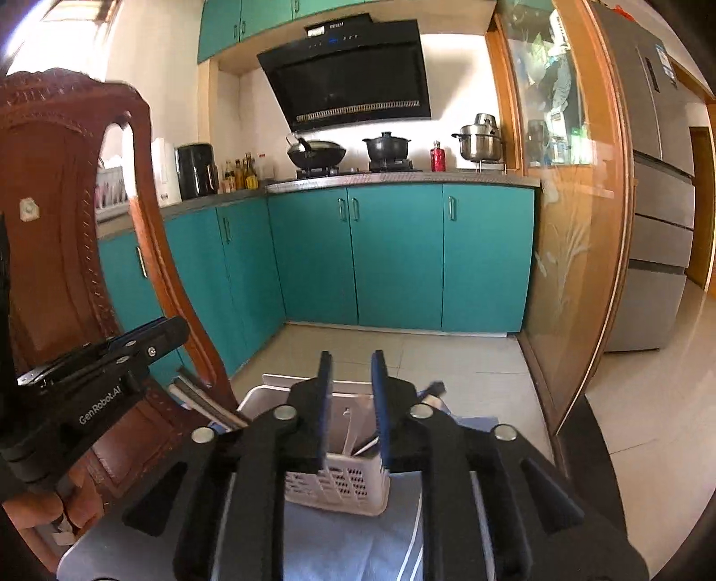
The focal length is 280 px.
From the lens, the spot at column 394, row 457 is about six centimetres away.
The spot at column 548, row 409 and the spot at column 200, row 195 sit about one hundred sixty-eight centimetres from each other.
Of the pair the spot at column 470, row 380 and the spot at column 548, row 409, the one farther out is the spot at column 470, row 380.
